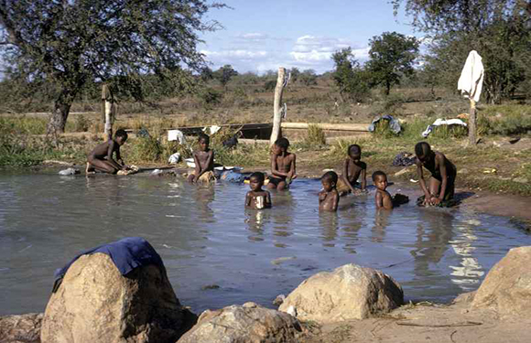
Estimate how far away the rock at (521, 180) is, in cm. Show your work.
Opposite edges: (513, 178), (529, 181)
True size ≈ 27.3 cm
Size in pixels = sqrt((529 - 513)^2 + (181 - 178)^2) = 16 px
Focal length ≈ 660 px
Distance from the camera = focal length * true size / size in pixels = 660 * 27.3 / 16 = 1126.1 cm
